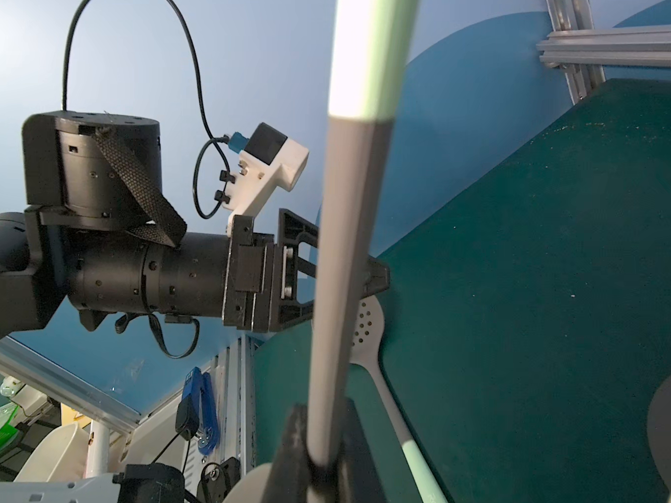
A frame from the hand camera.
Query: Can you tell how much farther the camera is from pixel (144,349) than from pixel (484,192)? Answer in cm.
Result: 9.1 cm
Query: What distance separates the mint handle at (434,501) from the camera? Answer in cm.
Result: 30.9 cm
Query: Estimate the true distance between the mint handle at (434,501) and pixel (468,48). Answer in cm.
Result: 52.8 cm
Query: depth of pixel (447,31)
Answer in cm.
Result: 47.7 cm
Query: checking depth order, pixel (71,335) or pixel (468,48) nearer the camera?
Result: Pixel (468,48)
